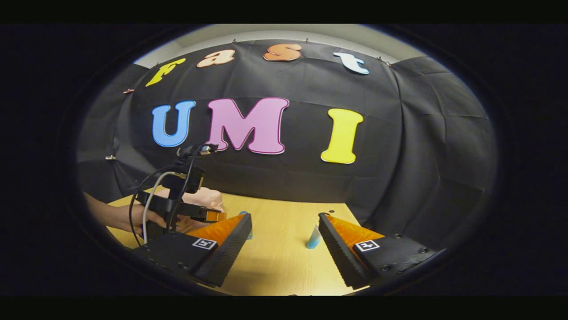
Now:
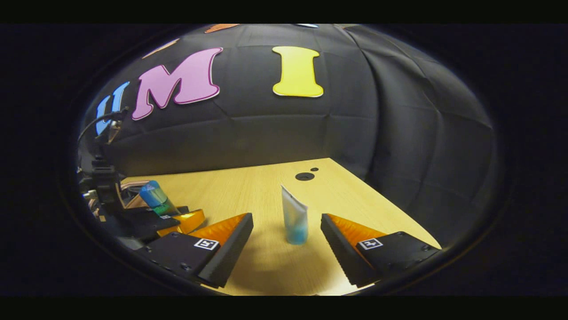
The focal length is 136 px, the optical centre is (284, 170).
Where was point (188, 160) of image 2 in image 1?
[244, 188]
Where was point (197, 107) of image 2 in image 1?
[264, 157]
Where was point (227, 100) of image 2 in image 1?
[286, 157]
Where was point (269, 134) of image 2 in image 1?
[309, 185]
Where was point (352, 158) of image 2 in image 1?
[363, 206]
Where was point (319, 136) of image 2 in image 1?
[342, 190]
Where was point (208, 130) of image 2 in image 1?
[267, 173]
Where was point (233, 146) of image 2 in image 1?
[282, 188]
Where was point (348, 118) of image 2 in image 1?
[366, 178]
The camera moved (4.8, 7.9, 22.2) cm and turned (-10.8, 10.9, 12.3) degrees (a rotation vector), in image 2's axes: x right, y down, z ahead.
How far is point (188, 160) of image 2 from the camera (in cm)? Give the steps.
Same point in image 1: (244, 188)
Lens distortion: too large to triangulate
Depth by eye ≈ 40.9 cm
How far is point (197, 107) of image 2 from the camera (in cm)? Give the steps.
Same point in image 1: (264, 157)
Lens distortion: too large to triangulate
Depth by eye ≈ 30.2 cm
